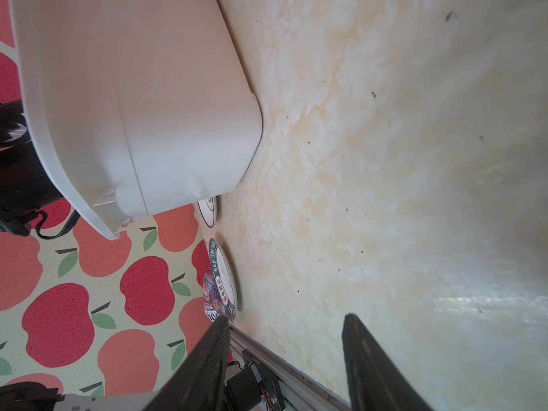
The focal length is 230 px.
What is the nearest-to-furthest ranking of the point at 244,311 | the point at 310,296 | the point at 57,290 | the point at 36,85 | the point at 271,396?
the point at 36,85 < the point at 310,296 < the point at 271,396 < the point at 244,311 < the point at 57,290

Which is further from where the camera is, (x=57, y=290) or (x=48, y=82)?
(x=57, y=290)

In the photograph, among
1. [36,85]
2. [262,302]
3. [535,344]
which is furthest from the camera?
[262,302]

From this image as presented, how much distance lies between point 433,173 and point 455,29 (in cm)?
5.9

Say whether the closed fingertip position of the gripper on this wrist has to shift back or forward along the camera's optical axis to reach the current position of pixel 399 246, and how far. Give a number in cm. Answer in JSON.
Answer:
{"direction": "forward", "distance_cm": 4.3}

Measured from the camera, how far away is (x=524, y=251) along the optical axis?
0.089 m

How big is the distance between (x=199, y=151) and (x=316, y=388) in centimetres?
29.6

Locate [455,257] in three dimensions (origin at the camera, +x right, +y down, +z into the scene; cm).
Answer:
(9.2, 2.5, 11.3)

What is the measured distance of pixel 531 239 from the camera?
3.40 inches

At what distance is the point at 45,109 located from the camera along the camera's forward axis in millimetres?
154

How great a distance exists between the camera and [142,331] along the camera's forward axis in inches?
27.74

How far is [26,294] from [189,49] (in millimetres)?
764

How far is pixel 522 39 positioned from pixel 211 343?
147 mm

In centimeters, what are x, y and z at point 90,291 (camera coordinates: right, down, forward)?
(-51.2, 22.3, 68.1)

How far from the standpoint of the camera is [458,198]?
0.106 m

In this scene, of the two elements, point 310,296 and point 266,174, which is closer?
point 310,296

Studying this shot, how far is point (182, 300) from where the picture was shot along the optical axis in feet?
2.500

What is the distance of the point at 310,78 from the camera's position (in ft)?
0.573

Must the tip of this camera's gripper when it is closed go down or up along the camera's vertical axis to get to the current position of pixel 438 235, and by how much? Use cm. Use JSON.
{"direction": "up", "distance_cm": 3.2}

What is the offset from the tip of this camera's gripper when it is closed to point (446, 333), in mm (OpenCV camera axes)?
(93, 20, 30)

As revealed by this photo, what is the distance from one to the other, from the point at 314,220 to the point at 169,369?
74.2 cm

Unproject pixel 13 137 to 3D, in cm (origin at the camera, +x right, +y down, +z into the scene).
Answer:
(-23.7, -5.9, 22.1)

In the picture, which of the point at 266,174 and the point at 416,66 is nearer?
the point at 416,66

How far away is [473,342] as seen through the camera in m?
0.115

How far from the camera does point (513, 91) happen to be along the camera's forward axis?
0.081m

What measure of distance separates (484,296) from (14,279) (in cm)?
93.1

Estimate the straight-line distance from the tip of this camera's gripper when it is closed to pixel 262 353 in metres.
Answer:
0.431
